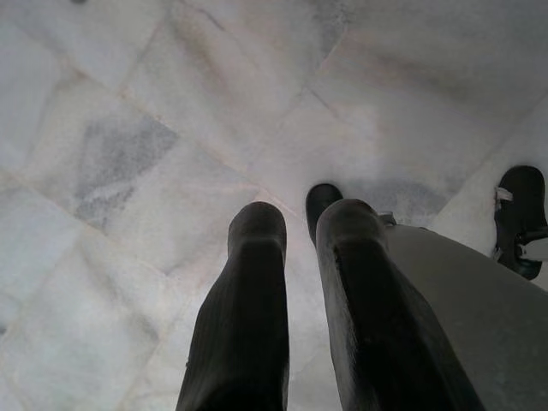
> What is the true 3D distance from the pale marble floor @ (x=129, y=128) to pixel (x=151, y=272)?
26.1 centimeters
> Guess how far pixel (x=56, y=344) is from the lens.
67.7 centimeters
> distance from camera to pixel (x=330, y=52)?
55.8 centimeters
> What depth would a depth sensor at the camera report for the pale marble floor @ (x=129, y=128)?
60.6 centimeters
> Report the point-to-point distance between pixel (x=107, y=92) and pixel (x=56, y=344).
49.5 centimeters
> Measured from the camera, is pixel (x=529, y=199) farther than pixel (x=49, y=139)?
no
